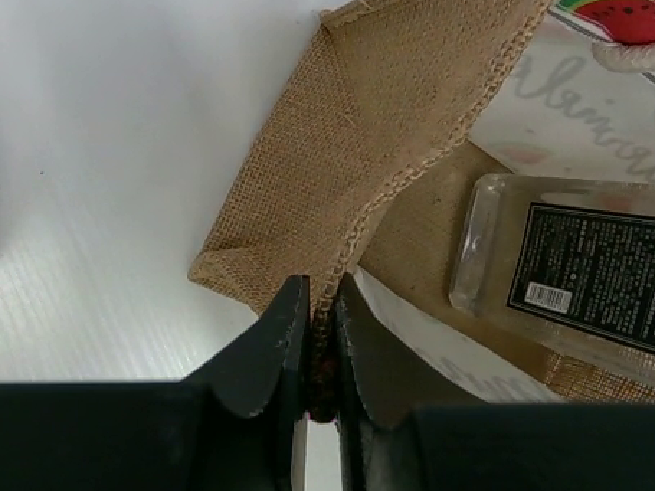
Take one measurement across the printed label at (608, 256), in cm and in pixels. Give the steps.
Real span ≈ 5.2 cm
Endpoints: (591, 333), (619, 213)
Span in pixels = sqrt((619 - 591)^2 + (333 - 213)^2) = 123 px
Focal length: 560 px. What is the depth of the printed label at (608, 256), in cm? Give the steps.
Depth = focal length * real span / span in pixels = 560 * 5.2 / 123 = 23.7 cm
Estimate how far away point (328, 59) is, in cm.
25.4
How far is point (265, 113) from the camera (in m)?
0.256
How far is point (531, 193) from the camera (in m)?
0.270
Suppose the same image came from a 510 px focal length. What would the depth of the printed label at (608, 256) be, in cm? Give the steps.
Depth = focal length * real span / span in pixels = 510 * 5.2 / 123 = 21.6 cm
